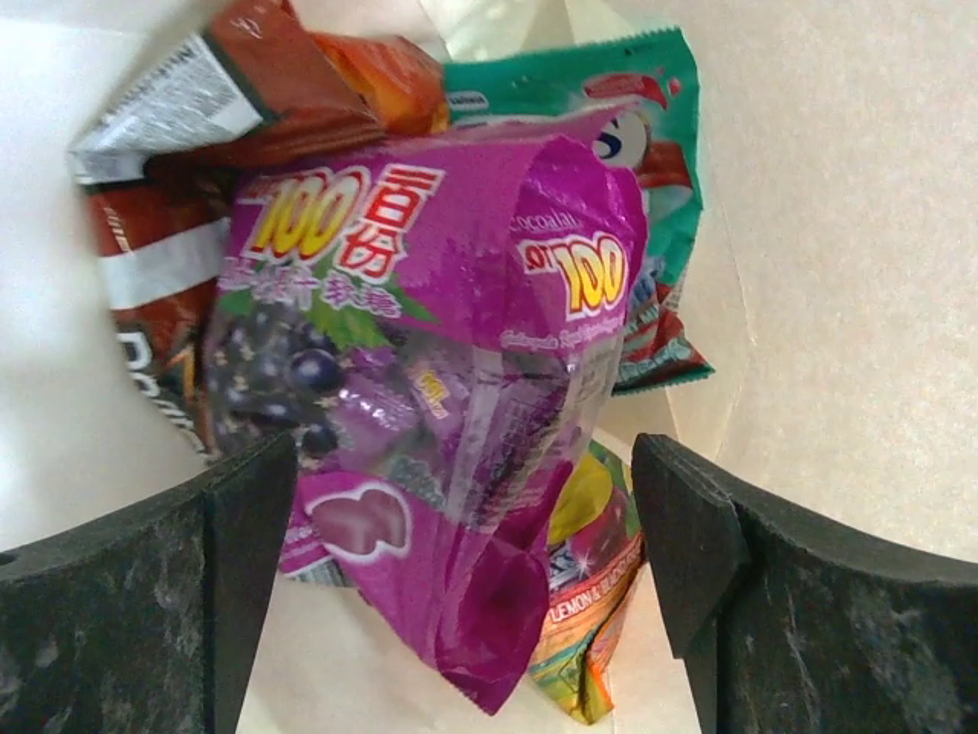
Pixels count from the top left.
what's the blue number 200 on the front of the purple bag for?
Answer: It's a yellow 100, not a blue 200.
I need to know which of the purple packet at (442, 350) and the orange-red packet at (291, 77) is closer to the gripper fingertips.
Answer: purple packet
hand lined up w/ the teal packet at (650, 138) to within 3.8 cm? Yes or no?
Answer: No
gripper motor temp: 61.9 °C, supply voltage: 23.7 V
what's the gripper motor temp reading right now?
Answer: The gripper motor is at 61.9 °C.
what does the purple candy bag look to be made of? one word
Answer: plastic
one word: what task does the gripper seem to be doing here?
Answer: picking
